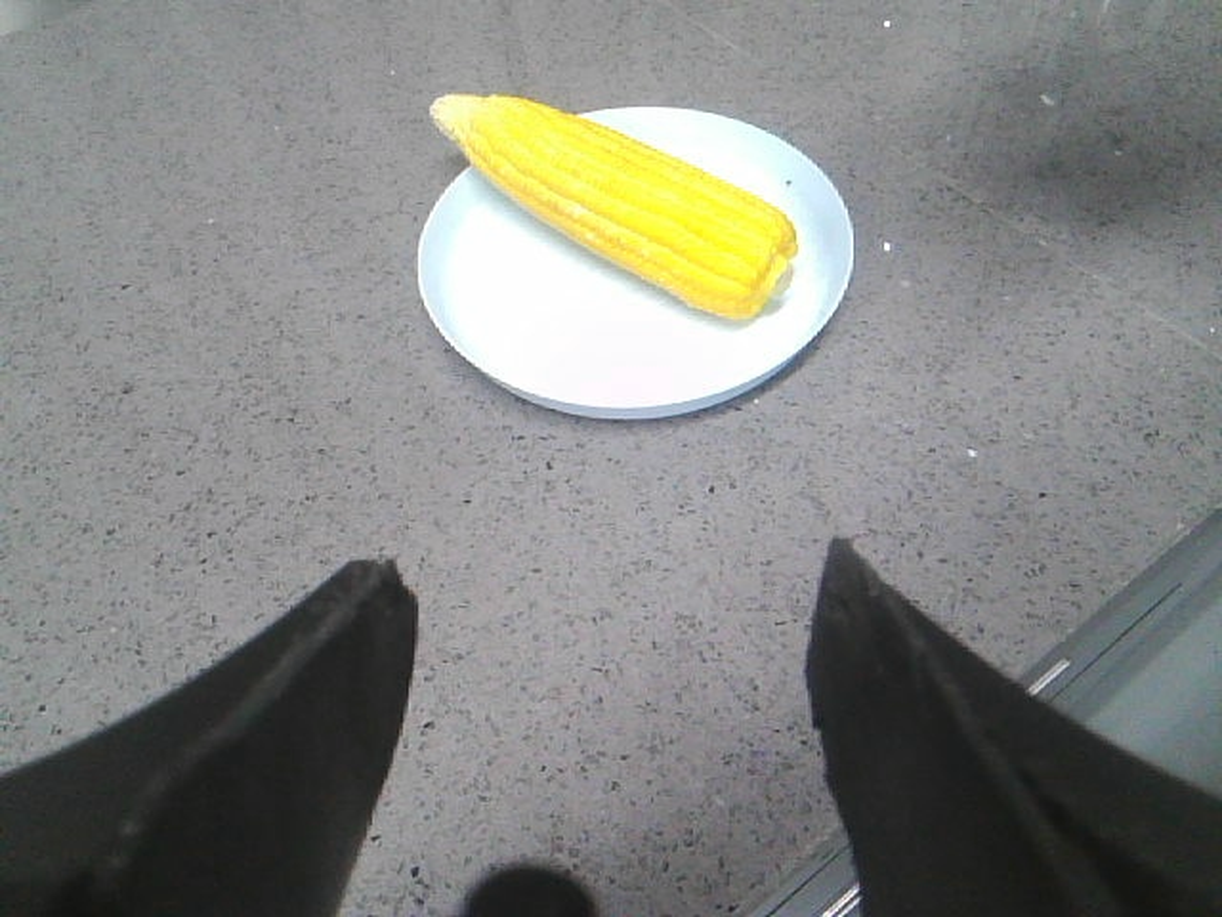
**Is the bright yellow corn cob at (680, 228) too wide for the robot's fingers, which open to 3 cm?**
yep

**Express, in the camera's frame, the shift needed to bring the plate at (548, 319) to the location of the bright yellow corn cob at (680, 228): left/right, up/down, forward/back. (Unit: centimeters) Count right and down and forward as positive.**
(5, -3, -3)

